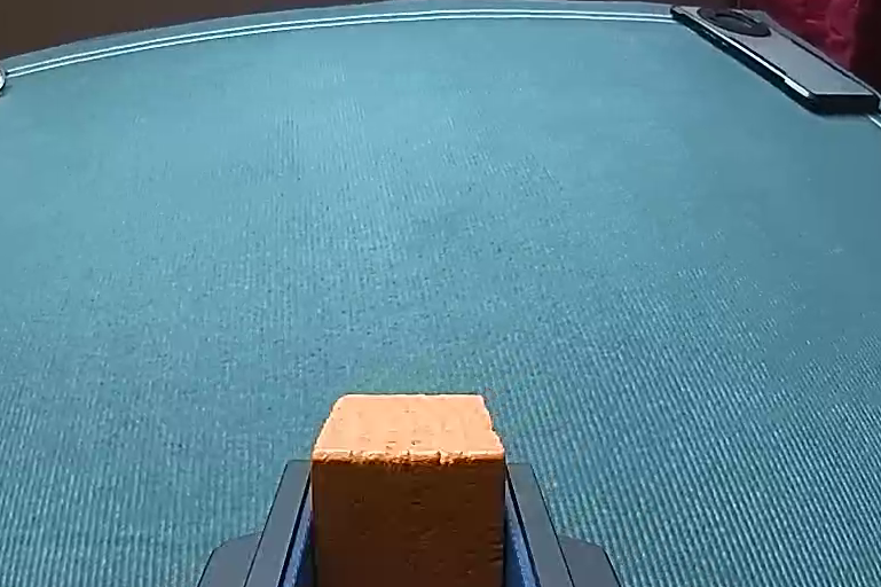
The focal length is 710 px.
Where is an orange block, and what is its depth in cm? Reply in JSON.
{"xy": [404, 469], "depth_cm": 9.8}
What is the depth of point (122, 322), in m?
0.232
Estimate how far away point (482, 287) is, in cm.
24.5
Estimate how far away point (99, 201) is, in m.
0.289
